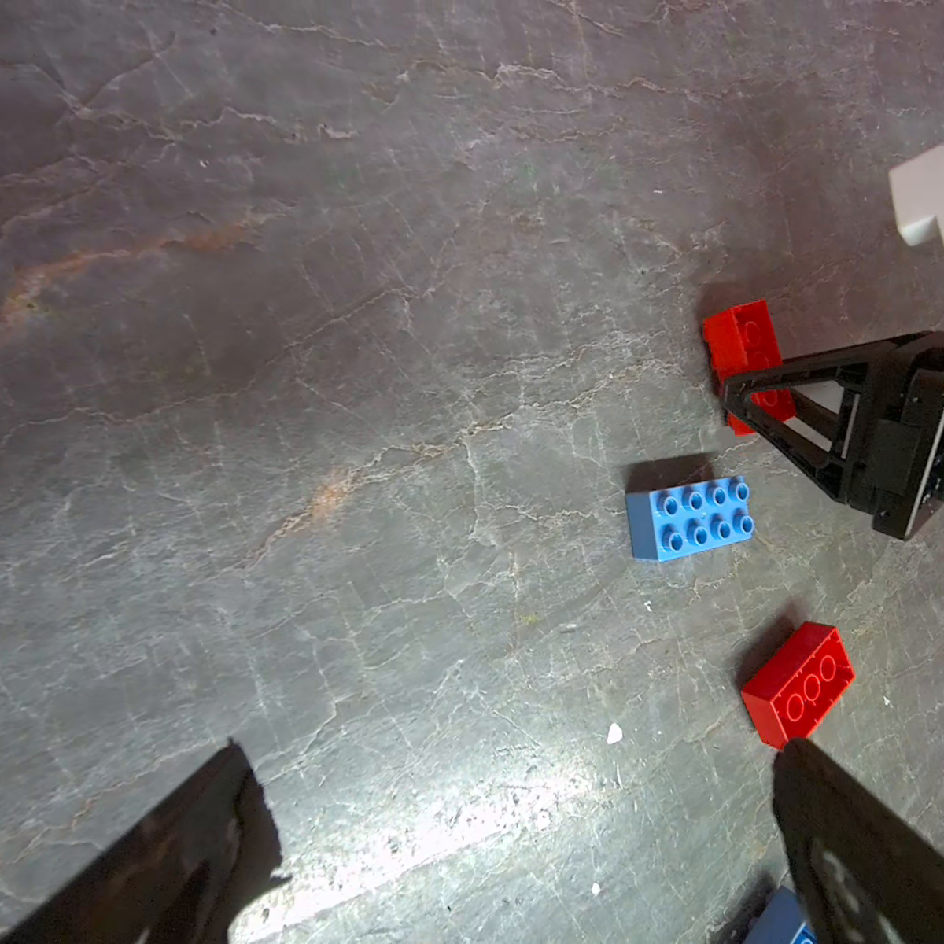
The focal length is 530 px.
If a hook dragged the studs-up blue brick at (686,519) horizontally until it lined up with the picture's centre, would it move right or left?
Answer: Left
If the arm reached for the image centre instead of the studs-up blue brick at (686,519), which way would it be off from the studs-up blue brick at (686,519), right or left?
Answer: Left
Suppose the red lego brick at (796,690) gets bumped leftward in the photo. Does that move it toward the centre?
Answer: Yes
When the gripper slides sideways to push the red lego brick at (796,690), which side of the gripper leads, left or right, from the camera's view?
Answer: Right
